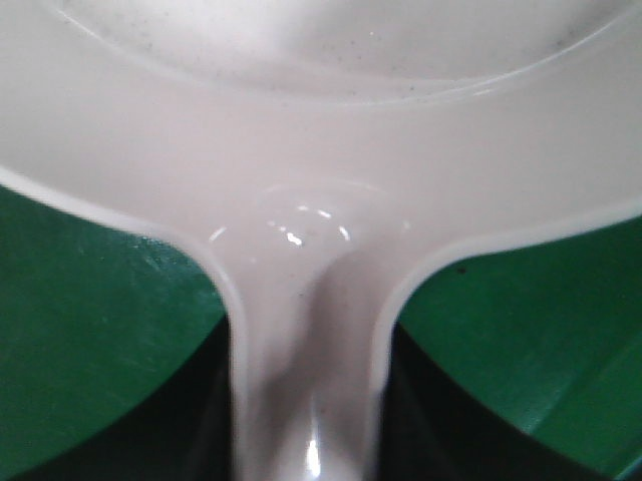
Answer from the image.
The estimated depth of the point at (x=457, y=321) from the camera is seventeen centimetres.
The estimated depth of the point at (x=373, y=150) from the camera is thirteen centimetres.
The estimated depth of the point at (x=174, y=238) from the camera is eleven centimetres.
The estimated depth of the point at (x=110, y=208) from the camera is eleven centimetres.
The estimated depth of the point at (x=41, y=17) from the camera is thirteen centimetres.
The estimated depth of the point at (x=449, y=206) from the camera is eleven centimetres.
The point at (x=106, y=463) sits six centimetres from the camera.
